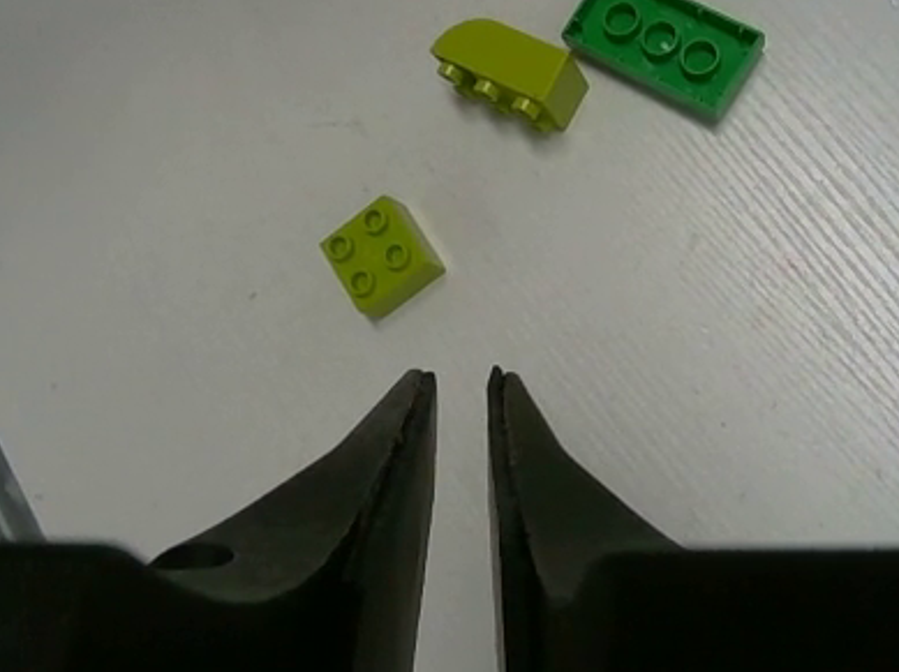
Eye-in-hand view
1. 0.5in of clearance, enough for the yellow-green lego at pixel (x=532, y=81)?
no
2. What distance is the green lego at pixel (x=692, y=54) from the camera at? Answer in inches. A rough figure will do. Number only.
12
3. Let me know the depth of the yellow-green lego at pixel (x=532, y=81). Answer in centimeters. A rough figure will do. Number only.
30
